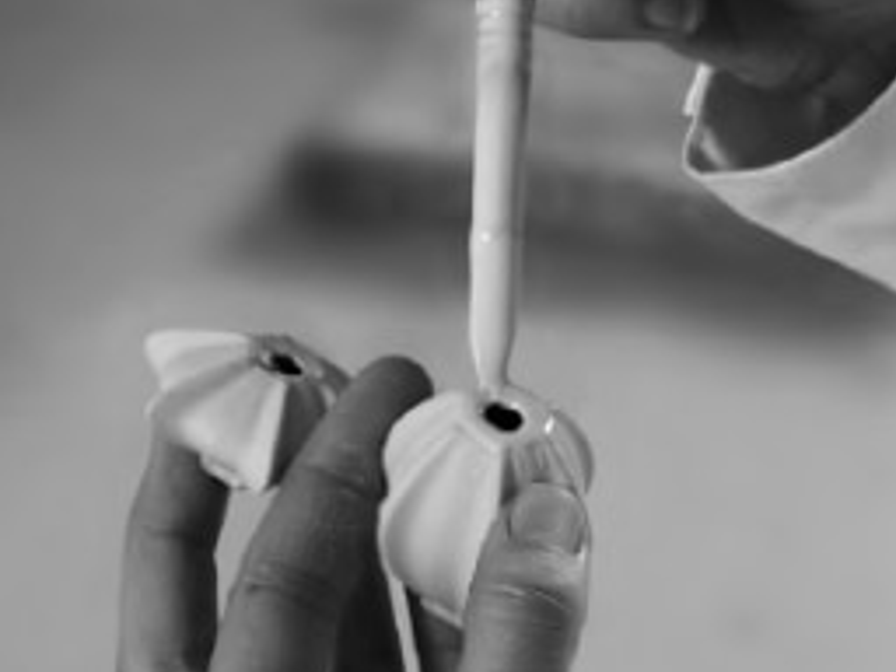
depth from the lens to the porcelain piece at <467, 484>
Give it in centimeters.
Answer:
about 71.4 cm
